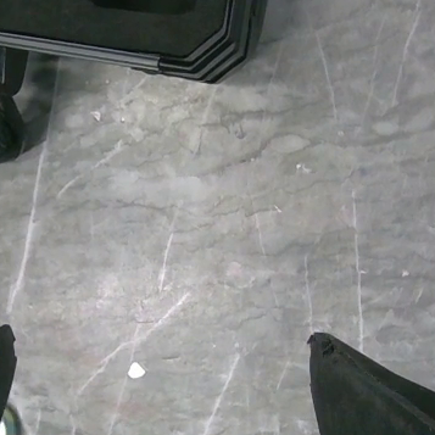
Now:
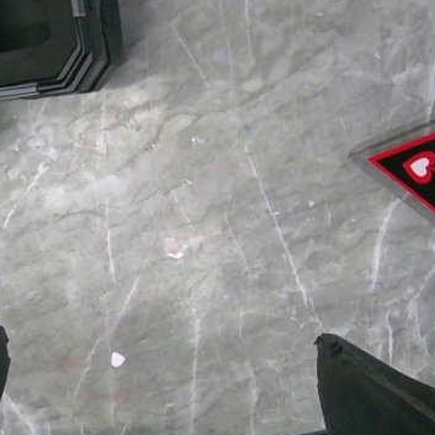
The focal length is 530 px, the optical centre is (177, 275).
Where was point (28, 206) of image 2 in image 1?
[91, 182]
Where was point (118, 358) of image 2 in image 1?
[138, 370]
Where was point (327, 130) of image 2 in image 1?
out of view
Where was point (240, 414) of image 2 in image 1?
out of view
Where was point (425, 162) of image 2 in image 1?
out of view
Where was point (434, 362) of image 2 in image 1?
out of view
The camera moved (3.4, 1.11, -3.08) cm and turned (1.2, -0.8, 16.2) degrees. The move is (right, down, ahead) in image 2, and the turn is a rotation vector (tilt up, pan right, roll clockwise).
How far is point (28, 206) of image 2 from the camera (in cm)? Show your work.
In image 1: (91, 182)
Lens distortion: small
Without the rotation = (91, 182) rotated by (-1.2, 0.8, -16.2) degrees = (78, 220)
Shift in x = 78 − 28 = 50 px
Pixels from centre = 78 − 177 = -99 px
Depth = (focal length × move right − pixels from centre × move ahead) ÷ shift = (530 × 3.4 − (-99) × (-3.08)) ÷ 50 = (1802 − 304.92) ÷ 50 = 1497.08 ÷ 50 = 29.9 cm
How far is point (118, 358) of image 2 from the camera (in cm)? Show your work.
In image 1: (138, 370)
Lens distortion: small
Without the rotation = (138, 370) rotated by (-1.2, 0.8, -16.2) degrees = (175, 387)
Shift in x = 175 − 118 = 57 px
Pixels from centre = 175 − 177 = -2 px
Depth = (focal length × move right − pixels from centre × move ahead) ÷ shift = (530 × 3.4 − (-2) × (-3.08)) ÷ 57 = (1802 − 6.16) ÷ 57 = 1795.84 ÷ 57 = 31.5 cm
